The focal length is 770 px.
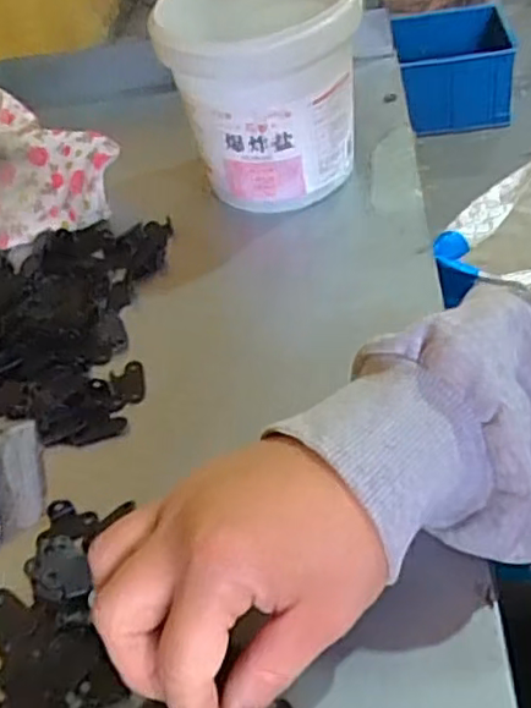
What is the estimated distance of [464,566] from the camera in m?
0.317

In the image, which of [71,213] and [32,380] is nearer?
[32,380]

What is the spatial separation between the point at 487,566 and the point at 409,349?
0.319ft

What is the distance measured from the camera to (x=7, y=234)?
51.3 cm

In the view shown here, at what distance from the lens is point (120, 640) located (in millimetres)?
269

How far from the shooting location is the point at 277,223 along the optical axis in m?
0.494

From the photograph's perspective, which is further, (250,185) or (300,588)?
(250,185)

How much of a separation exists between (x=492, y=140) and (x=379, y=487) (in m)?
1.938

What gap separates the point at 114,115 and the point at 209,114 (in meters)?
0.219

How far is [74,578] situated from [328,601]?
4.99 inches

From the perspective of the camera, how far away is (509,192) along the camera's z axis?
2.611 ft

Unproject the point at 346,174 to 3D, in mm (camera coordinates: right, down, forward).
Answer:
(54, -120, 504)

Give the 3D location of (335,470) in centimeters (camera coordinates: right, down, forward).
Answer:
(2.4, 3.9, 26.2)

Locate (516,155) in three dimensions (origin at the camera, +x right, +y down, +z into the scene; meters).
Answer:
(0.660, -0.521, 1.986)

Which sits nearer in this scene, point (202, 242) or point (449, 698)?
point (449, 698)

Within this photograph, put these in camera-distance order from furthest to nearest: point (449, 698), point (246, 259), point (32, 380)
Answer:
point (246, 259), point (32, 380), point (449, 698)

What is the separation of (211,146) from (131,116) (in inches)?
7.67

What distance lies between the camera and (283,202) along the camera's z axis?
1.638 feet

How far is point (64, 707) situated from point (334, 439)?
15.2 cm

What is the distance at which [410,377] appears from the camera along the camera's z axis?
28.5cm

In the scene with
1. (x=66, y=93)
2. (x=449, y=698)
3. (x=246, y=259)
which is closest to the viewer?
(x=449, y=698)

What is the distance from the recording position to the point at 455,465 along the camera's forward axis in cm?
27.5

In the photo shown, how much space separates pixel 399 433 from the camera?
0.891ft
